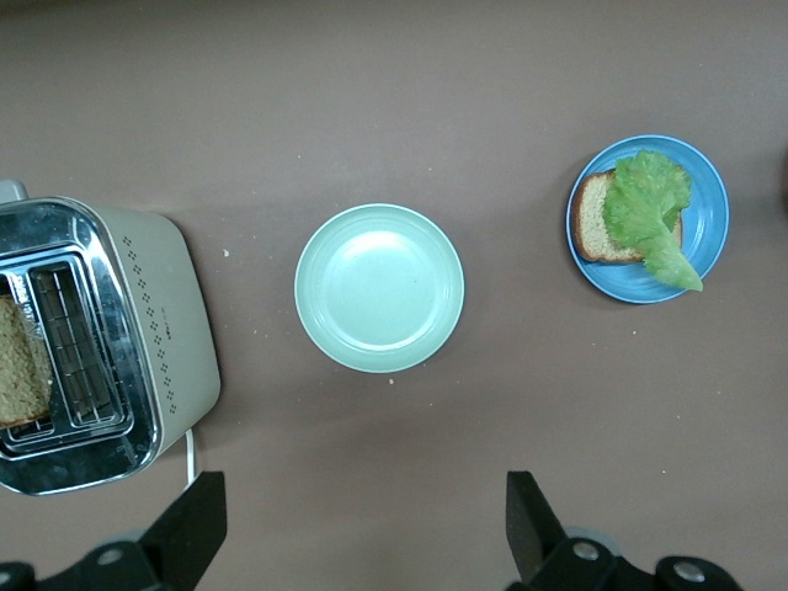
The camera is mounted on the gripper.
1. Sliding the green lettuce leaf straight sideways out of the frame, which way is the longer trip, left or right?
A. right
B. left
B.
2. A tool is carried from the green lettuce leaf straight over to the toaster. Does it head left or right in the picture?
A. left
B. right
A.
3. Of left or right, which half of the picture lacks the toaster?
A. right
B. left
A.
